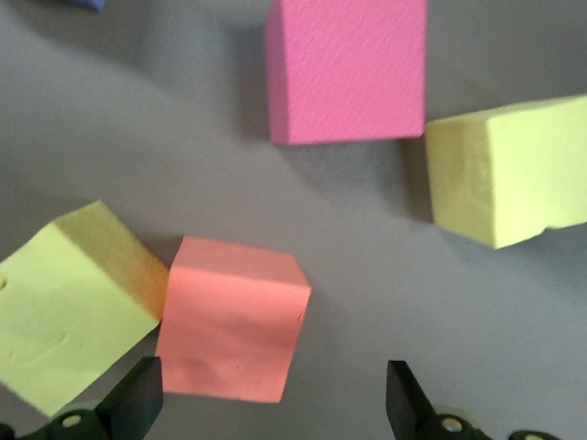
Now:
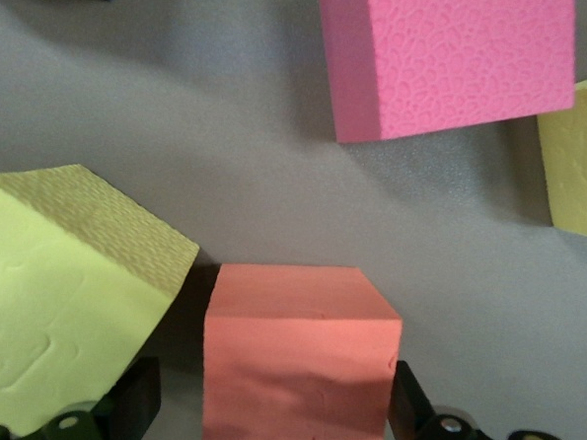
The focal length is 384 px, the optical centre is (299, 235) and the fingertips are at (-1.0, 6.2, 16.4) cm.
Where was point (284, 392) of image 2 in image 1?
[221, 330]
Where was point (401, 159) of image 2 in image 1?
[319, 160]
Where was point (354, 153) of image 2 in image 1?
[284, 152]
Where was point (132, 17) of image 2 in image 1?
[115, 26]
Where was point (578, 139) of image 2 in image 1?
[446, 159]
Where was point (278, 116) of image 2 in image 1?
[226, 117]
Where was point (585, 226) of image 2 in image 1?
[452, 224]
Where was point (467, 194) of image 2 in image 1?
[370, 193]
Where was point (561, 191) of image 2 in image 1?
[438, 197]
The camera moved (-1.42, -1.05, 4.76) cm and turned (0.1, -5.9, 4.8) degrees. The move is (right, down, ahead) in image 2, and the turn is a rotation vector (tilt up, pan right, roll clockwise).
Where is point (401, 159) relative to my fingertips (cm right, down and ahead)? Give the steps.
In image 1: (319, 160)
Lens distortion: small
With the camera's turn undone = (319, 160) rotated by (-0.1, 5.9, -4.8) degrees = (353, 157)
Disparity in x = 353 - 401 = -48 px
Pixels from centre = 353 - 299 = 54 px
Depth = (focal length · move right - pixels from centre · move ahead) / disparity = (384 · (-1.42) - 54 · 4.76) / (-48) = (-545.28 - 257.04) / (-48) = -802.32 / (-48) = 16.7 cm
Right of the camera = (x - centre x) · depth / focal length = (401 - 299) · 16.7 / 384 = 4.4 cm
Down from the camera = (y - centre y) · depth / focal length = (159 - 235) · 16.7 / 384 = -3.3 cm
From the fingertips = (right, down, depth) - fingertips = (4.4, -3.3, 16.7) - (-1.0, 6.2, 16.4) = (5.4, -9.5, 0.3) cm
Between the fingers? no
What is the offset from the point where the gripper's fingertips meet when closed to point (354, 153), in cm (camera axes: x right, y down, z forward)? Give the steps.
In image 1: (284, 152)
Lens distortion: small
With the camera's turn undone = (284, 152) rotated by (-0.1, 5.9, -4.8) degrees = (317, 153)
Disparity in x = 317 - 354 = -37 px
Pixels from centre = 317 - 299 = 18 px
Depth = (focal length · move right - pixels from centre · move ahead) / disparity = (384 · (-1.42) - 18 · 4.76) / (-37) = (-545.28 - 85.68) / (-37) = -630.96 / (-37) = 17.1 cm
Right of the camera = (x - centre x) · depth / focal length = (354 - 299) · 17.1 / 384 = 2.4 cm
Down from the camera = (y - centre y) · depth / focal length = (153 - 235) · 17.1 / 384 = -3.7 cm
From the fingertips = (right, down, depth) - fingertips = (2.4, -3.7, 17.1) - (-1.0, 6.2, 16.4) = (3.4, -9.9, 0.7) cm
Between the fingers? no
